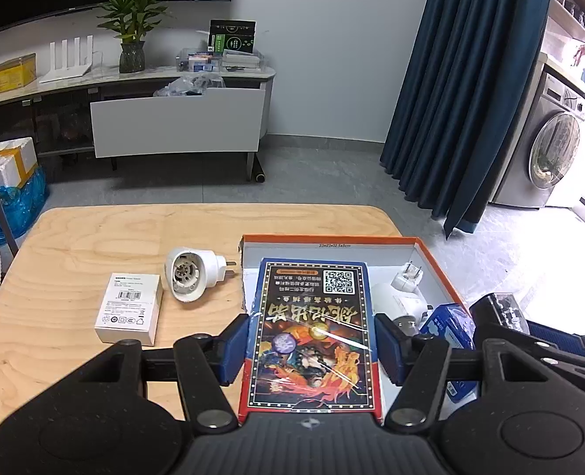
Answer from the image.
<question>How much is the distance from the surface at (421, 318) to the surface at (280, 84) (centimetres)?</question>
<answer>They're about 145.4 centimetres apart.</answer>
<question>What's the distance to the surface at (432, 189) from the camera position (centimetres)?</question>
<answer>That's 133.4 centimetres.</answer>
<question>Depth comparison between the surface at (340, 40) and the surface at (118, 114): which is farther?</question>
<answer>The surface at (340, 40).</answer>
